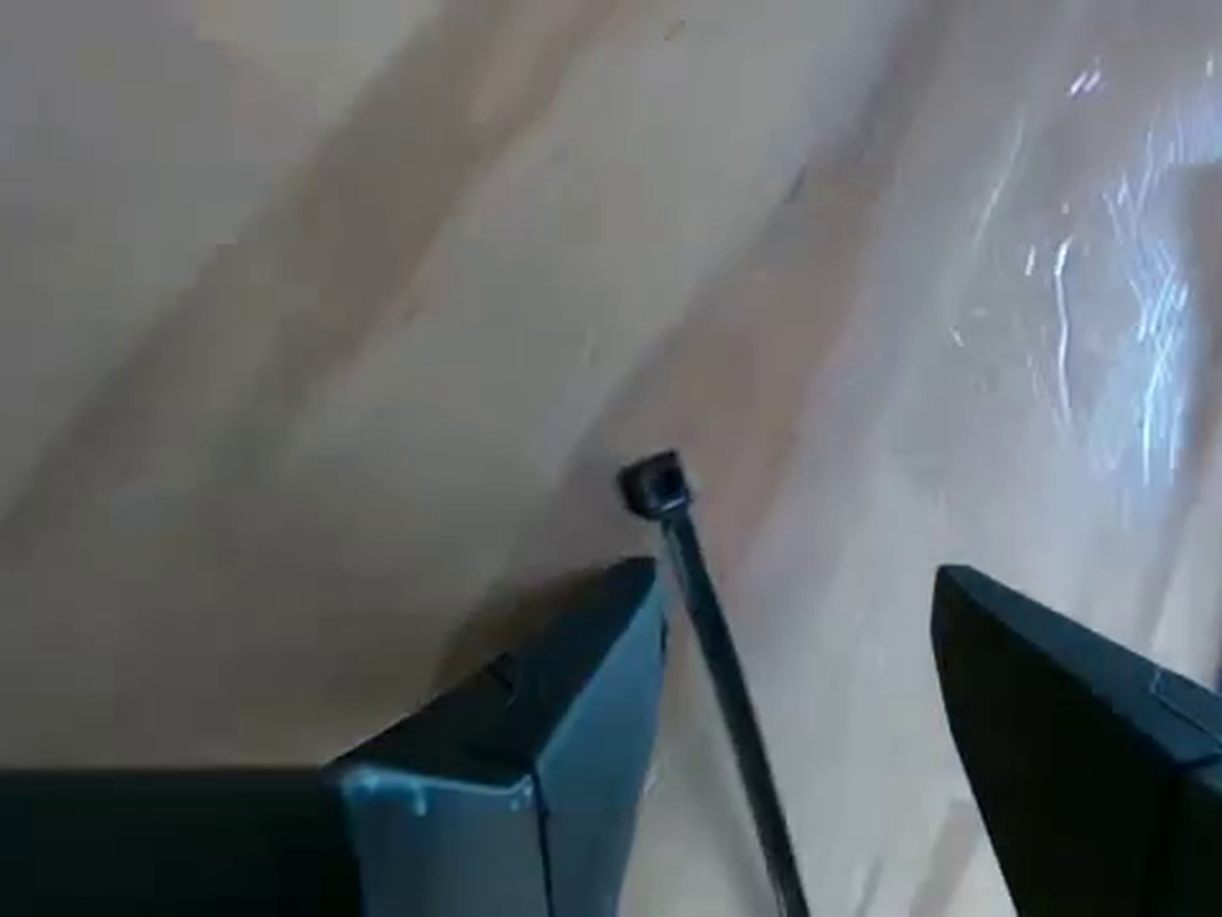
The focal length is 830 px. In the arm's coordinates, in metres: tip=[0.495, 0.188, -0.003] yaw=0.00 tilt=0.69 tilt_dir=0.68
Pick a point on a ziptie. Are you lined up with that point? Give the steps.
Ziptie: at (706, 625)
Where the gripper would land if it went straight down: (781, 596)
Gap right in the picture ≈ -0.013 m
Gap up in the picture ≈ -0.003 m
Picture right, in the arm's axes = (cos(yaw), sin(yaw)) = (cos(0.00), sin(0.00)) = (1.000, 0.000)
Picture up, in the arm's axes = (-sin(yaw), cos(yaw)) = (0.000, 1.000)
Move = gap right * picture right + gap up * picture up = -0.013 * (1.000, 0.000) + (-0.003) * (0.000, 1.000) = (-0.013, -0.003) m
Target = tip + move = (0.495, 0.188) + (-0.013, -0.003) = (0.482, 0.185) m
Length of the move = sqrt((-0.013)^2 + (-0.003)^2) = 0.013 m
Lined up (within 0.02 m)? 0.013 < 0.02, so yes
